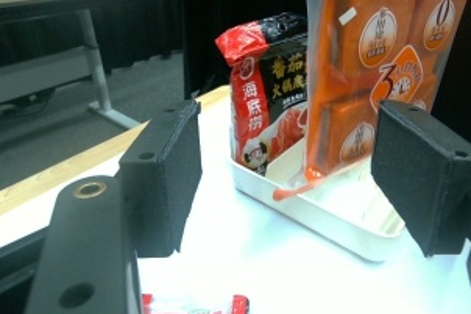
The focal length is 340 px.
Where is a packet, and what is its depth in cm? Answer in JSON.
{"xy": [261, 46], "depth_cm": 35.6}
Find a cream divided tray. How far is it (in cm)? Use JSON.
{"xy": [362, 211], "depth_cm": 42.2}
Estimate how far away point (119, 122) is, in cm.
181.8
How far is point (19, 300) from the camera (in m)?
0.063
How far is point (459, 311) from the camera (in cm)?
31.9
